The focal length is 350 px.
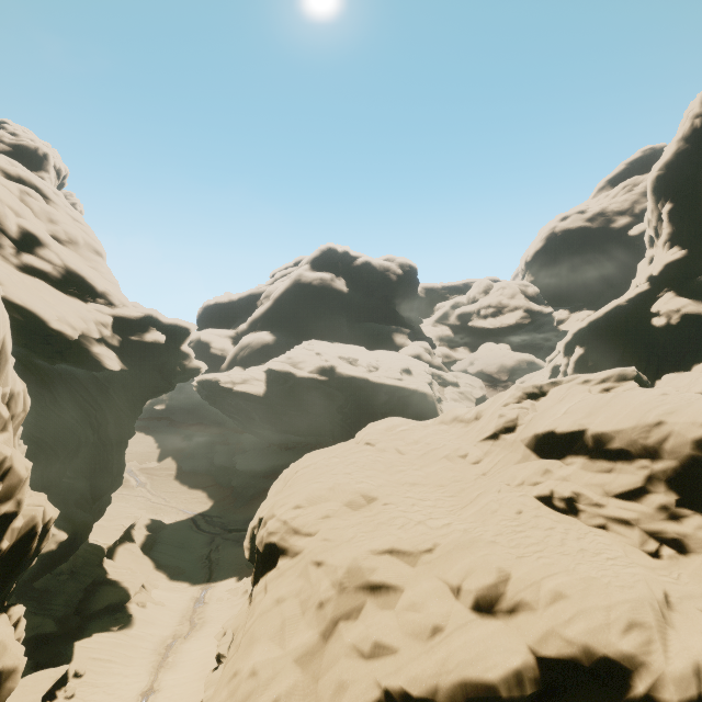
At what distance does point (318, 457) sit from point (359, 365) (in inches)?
1281

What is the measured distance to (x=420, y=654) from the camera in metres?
8.94

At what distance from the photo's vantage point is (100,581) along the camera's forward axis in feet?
80.3

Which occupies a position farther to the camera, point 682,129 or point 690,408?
point 682,129

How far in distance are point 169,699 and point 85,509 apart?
1201cm

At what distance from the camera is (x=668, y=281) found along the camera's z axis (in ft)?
128

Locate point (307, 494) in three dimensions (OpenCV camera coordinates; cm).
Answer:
(-185, 612, 1502)

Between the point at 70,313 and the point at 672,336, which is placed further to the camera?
the point at 672,336

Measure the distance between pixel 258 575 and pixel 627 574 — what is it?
1243 centimetres

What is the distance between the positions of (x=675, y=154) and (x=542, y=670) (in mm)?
53018

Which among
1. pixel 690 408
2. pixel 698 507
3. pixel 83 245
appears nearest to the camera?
pixel 698 507

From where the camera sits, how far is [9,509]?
970 cm

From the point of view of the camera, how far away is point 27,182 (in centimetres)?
3316

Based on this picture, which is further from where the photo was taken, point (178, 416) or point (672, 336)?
point (178, 416)

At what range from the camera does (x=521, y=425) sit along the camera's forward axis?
17.9 metres

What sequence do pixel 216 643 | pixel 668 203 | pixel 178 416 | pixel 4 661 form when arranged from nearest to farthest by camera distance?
pixel 4 661 < pixel 216 643 < pixel 668 203 < pixel 178 416

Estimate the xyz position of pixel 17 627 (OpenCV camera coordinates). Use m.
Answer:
(-10.67, 8.85, 11.21)

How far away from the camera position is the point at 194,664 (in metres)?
18.9

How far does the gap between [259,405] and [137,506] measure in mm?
19234

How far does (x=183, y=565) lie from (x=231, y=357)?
151 feet

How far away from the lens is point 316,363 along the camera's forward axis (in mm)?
48625

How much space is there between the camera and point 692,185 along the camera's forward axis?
37.8 m

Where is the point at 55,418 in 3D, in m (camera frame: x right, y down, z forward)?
(-18.92, 4.32, 22.47)
